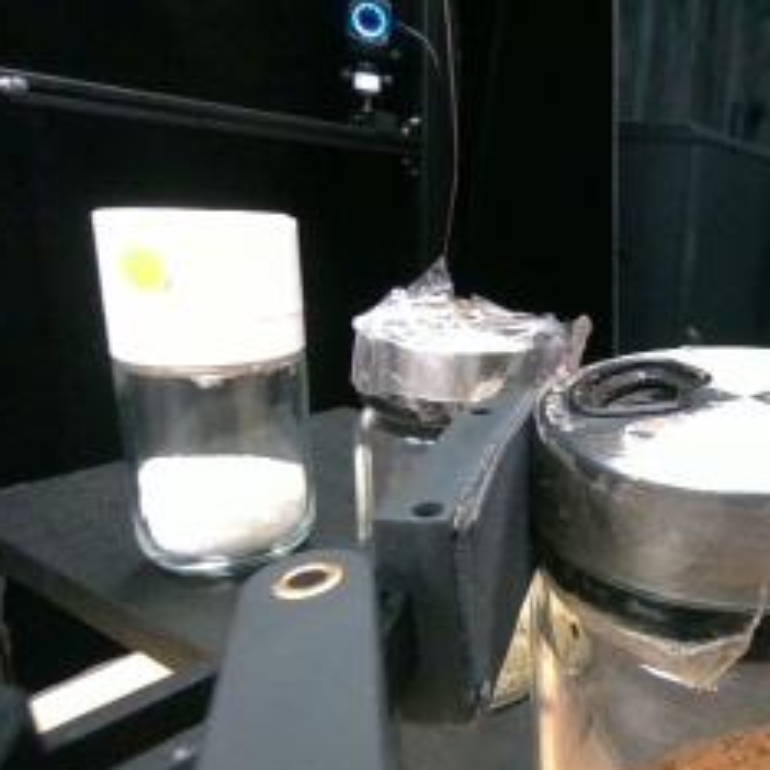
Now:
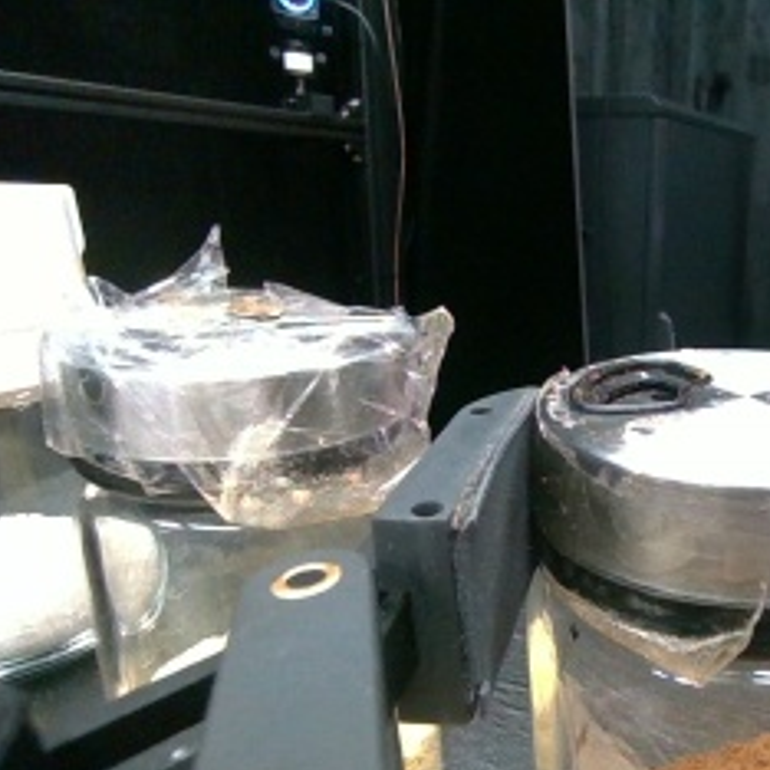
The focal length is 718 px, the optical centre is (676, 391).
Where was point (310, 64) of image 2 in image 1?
[378, 84]
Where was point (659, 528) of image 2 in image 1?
moved
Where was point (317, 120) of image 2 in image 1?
[381, 136]
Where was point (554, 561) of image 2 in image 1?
on the gripper
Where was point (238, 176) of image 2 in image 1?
[306, 185]
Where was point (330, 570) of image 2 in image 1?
on the gripper
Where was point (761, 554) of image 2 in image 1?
moved
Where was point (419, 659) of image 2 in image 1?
on the gripper
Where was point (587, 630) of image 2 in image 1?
moved
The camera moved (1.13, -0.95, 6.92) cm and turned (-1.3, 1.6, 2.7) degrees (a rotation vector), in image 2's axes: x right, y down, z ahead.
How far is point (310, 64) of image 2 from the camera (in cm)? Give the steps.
In image 1: (378, 84)
Lens distortion: small
Without the rotation = (378, 84) rotated by (1.3, -1.6, -2.7) degrees = (336, 76)
Shift in x = 336 - 310 = 26 px
Pixels from centre = 336 - 676 = -340 px
Depth = (focal length * move right - pixels from centre * move ahead) / shift = (718 * 1.13 - (-340) * 6.92) / 26 = (811.34 - (-2352.8)) / 26 = 3164.14 / 26 = 121.7 cm
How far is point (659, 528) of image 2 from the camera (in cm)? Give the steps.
In image 1: it moved, so can't triangulate
Depth by eye: about 6.9 cm
